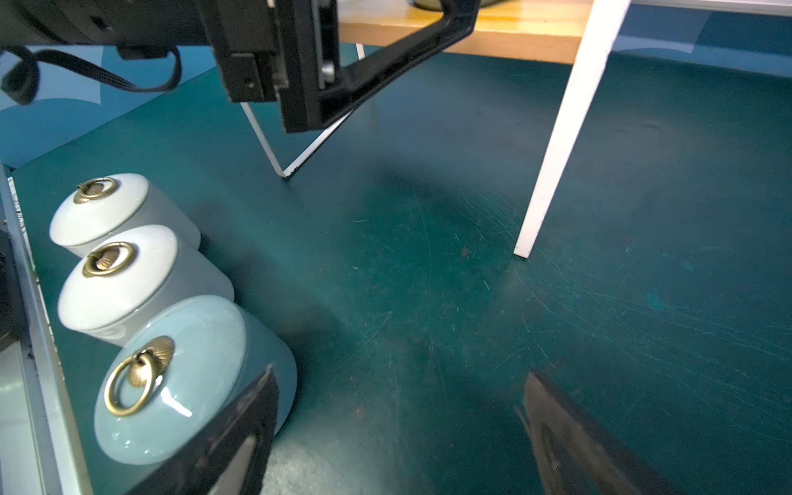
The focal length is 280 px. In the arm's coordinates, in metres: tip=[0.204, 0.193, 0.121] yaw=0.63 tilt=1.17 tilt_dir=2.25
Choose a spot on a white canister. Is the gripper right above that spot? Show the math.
White canister: at (116, 203)
Spot straight below the gripper: (416, 436)
Offset right in the image: about -0.235 m
Offset up in the image: about 0.141 m
Image right, in the arm's axes = (cos(yaw), sin(yaw)) = (cos(0.63), sin(0.63)) = (0.808, 0.589)
Image up, in the arm's axes = (-sin(yaw), cos(yaw)) = (-0.589, 0.808)
Move = offset right * image right + offset up * image up = -0.235 * (0.808, 0.589) + 0.141 * (-0.589, 0.808) = (-0.273, -0.024) m
Goal = tip + move = (0.204, 0.193) + (-0.273, -0.024) = (-0.069, 0.169) m
Distance to move = sqrt((-0.273)^2 + (-0.024)^2) = 0.274 m
Lined up (within 0.02 m)? 0.274 >= 0.02, so no
